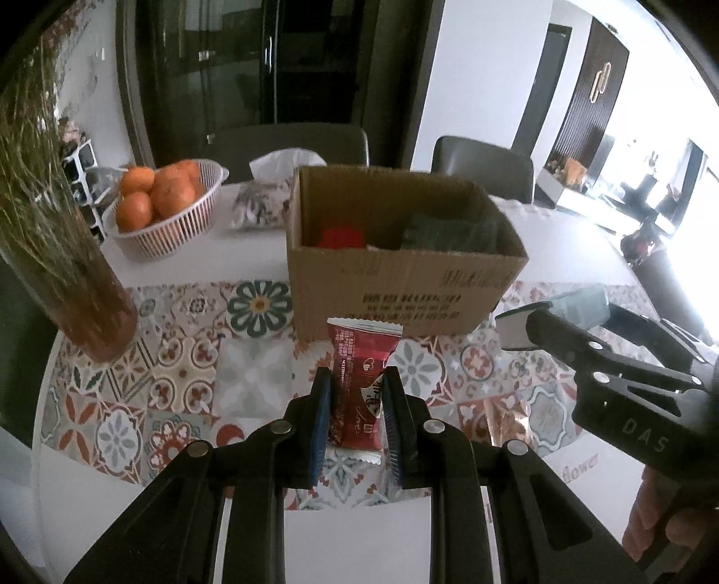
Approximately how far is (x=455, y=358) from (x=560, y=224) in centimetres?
61.3

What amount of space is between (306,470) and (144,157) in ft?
5.824

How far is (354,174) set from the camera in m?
0.300

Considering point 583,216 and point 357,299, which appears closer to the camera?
point 357,299

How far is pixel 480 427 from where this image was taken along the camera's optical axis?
0.916 feet

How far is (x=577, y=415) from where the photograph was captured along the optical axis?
0.225ft

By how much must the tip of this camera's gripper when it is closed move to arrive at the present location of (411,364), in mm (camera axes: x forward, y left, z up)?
(193, -67, -36)

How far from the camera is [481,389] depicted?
31.0 cm

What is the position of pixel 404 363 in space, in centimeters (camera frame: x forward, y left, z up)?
(32.3, -5.7, -6.9)

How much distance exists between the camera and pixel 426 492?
9.20 inches

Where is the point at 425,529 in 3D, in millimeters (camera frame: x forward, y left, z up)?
(207, -71, -230)

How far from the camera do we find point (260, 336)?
0.325 m

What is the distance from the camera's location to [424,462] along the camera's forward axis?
6.8 cm

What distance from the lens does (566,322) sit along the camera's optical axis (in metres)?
0.104

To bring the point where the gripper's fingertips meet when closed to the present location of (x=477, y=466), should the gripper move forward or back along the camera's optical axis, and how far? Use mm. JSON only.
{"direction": "back", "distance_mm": 68}

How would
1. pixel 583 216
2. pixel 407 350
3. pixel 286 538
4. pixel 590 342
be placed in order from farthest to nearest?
pixel 583 216 > pixel 407 350 > pixel 286 538 > pixel 590 342

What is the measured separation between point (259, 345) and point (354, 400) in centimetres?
24.1

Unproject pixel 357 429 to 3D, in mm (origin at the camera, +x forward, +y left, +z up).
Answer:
(107, 0, -52)

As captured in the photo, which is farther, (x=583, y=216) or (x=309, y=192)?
(x=583, y=216)

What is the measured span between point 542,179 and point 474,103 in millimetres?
1642

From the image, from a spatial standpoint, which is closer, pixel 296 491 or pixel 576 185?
pixel 296 491

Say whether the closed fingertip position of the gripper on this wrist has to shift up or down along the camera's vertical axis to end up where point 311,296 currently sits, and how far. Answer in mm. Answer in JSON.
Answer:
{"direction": "up", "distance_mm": 43}

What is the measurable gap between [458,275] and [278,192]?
32.3 cm

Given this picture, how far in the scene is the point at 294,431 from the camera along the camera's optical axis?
0.075 metres

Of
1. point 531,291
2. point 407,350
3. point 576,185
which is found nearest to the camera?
point 407,350

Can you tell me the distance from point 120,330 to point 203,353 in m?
0.141

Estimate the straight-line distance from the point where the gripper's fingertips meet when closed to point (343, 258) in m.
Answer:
0.111
